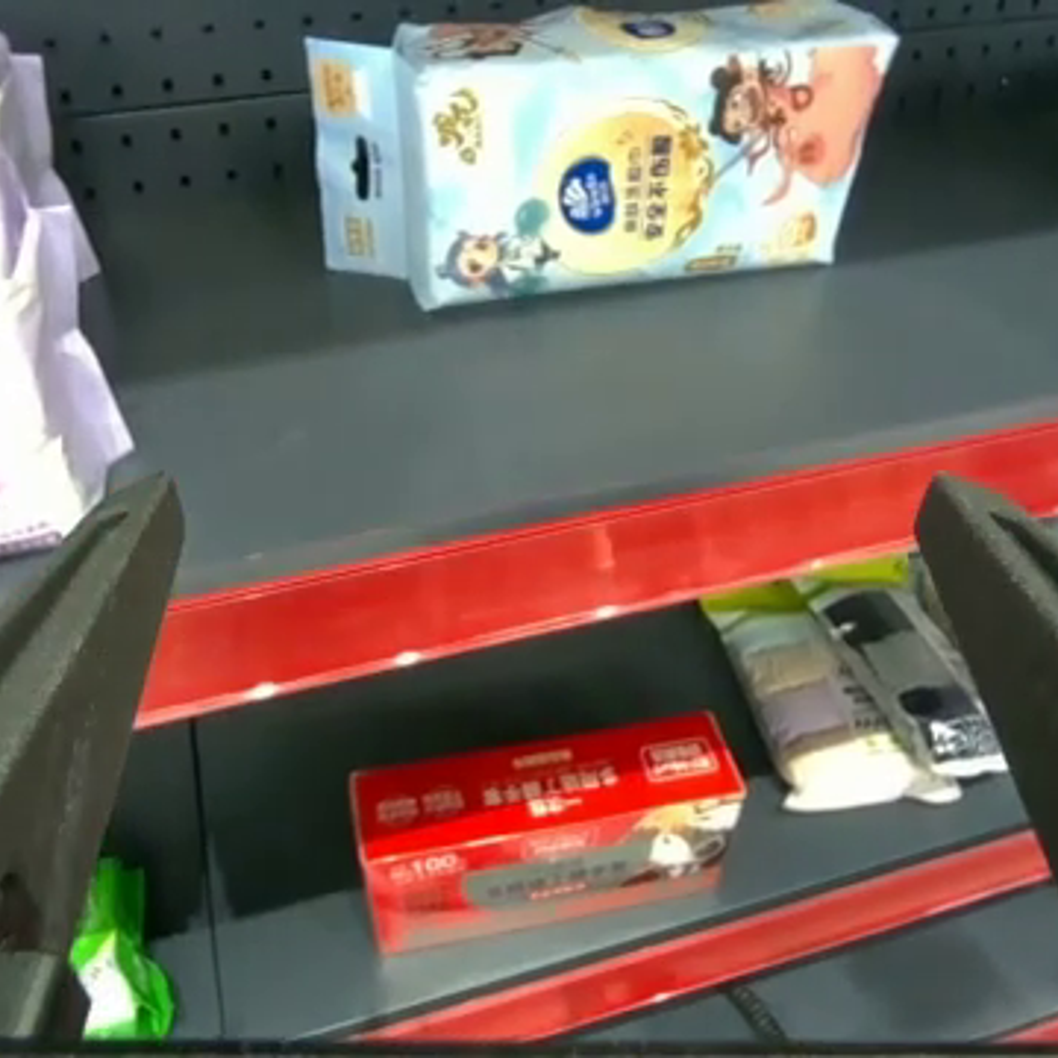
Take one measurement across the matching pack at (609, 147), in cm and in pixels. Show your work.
Actual size: about 24.5 cm
Edge pixels: (318, 176), (865, 123)
Size in the image = sqrt((865 - 318)^2 + (176 - 123)^2) = 550 px
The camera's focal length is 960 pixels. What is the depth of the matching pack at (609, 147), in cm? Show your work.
Depth = focal length * actual size / size in the image = 960 * 24.5 / 550 = 42.8 cm
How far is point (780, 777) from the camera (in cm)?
71.8
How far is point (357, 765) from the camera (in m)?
0.758
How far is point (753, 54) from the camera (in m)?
0.388
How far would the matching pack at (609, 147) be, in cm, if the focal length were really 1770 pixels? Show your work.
Depth = focal length * actual size / size in the image = 1770 * 24.5 / 550 = 78.8 cm
